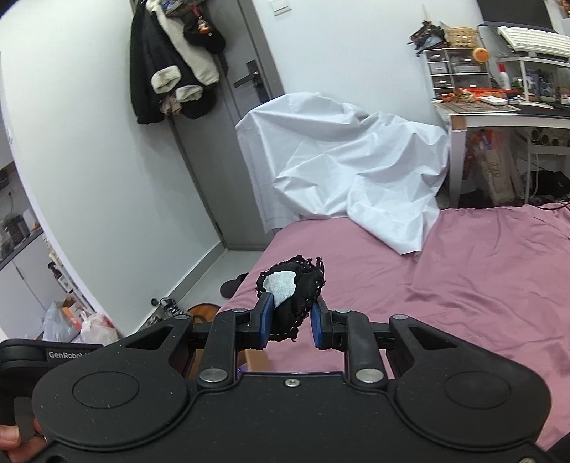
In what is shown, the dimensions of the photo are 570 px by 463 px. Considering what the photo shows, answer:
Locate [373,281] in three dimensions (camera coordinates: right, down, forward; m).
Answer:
(0.150, 0.086, 0.466)

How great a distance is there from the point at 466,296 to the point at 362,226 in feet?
1.02

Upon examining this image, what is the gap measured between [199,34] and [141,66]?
1.166 ft

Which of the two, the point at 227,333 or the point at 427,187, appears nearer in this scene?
the point at 227,333

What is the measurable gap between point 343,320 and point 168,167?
1.56 m

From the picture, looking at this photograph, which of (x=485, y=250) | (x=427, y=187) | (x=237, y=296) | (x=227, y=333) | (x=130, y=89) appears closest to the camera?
(x=227, y=333)

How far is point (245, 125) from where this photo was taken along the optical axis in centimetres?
78.2

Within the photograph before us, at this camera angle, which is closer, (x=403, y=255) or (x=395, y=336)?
(x=395, y=336)

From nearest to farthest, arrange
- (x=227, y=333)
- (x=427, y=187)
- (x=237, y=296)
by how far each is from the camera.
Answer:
1. (x=227, y=333)
2. (x=237, y=296)
3. (x=427, y=187)

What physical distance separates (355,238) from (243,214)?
106.4 cm

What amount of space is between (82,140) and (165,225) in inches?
26.48

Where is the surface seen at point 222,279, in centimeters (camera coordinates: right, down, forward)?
(-40.2, 25.8, 149.8)

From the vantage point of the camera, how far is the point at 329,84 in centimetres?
95.0

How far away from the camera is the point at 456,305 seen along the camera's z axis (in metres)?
0.34

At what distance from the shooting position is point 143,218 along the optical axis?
1.27 metres

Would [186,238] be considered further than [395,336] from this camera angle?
Yes

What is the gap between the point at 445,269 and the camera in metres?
0.42

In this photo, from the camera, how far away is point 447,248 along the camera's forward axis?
0.46 meters

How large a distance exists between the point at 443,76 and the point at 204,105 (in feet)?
3.46

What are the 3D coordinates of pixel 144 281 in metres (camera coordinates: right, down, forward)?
(-0.787, 0.246, 1.251)

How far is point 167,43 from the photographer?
88.5cm

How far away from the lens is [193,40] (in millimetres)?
892

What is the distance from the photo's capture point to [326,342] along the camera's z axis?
0.309 ft
